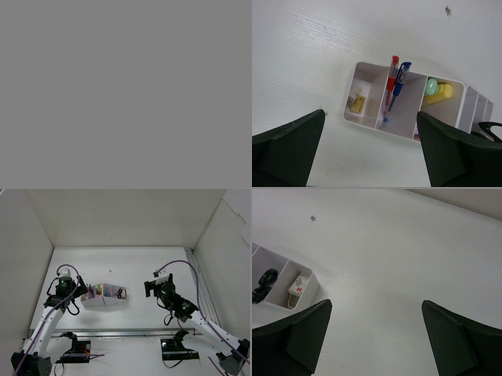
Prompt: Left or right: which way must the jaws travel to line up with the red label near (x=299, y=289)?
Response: left

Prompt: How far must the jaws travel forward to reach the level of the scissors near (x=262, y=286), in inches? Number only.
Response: 2.9

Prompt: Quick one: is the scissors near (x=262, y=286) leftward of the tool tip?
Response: Yes

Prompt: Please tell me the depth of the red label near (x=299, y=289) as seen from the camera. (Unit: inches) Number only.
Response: 12.6

